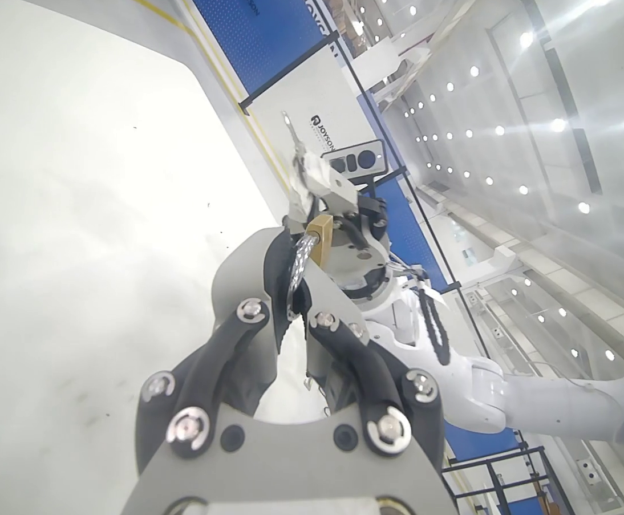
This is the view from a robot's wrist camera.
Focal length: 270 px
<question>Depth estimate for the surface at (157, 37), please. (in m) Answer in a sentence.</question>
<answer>It's 1.83 m away.</answer>
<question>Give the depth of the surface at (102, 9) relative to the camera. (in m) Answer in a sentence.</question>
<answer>That's 1.35 m.</answer>
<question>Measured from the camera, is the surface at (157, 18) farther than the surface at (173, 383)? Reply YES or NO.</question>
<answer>YES</answer>
